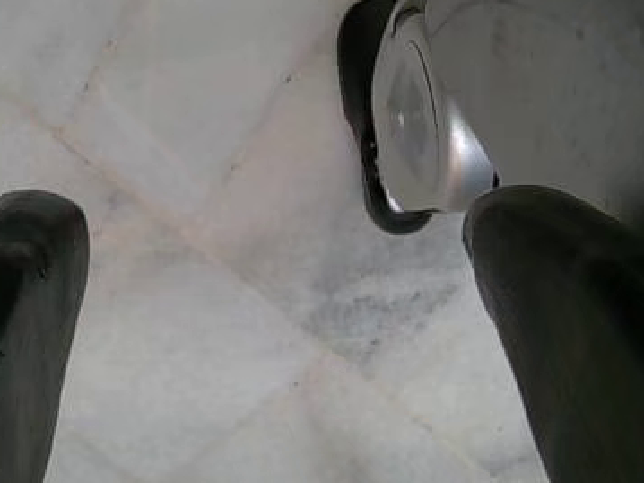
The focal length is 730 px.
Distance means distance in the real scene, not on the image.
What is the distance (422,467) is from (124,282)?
318 mm

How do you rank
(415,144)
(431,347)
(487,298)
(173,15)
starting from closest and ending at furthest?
(487,298) < (415,144) < (173,15) < (431,347)

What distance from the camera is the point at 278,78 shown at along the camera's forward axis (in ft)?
1.963

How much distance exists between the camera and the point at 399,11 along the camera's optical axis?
12.48 inches

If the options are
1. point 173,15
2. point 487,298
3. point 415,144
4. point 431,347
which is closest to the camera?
point 487,298

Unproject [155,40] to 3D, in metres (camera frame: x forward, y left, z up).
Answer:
(0.590, 0.140, 0.169)

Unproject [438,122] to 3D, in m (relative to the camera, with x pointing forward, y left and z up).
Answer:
(0.264, -0.041, 0.043)

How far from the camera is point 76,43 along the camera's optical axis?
1.938 feet

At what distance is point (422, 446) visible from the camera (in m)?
0.685

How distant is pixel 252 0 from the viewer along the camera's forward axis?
1.910 feet

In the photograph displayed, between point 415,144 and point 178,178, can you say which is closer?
point 415,144

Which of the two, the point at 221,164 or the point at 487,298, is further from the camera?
the point at 221,164

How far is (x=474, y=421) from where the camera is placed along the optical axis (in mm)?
678

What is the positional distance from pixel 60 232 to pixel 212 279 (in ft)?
1.846

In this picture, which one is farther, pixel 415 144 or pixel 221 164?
pixel 221 164

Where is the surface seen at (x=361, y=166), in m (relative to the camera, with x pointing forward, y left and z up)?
(0.618, -0.032, 0.064)

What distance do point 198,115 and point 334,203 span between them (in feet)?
0.454

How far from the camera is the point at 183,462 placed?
0.691 meters

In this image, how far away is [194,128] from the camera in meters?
0.609

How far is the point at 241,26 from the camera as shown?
0.587 m

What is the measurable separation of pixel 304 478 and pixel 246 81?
0.368m

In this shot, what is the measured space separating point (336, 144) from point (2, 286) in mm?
553

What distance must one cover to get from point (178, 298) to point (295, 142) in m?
0.176
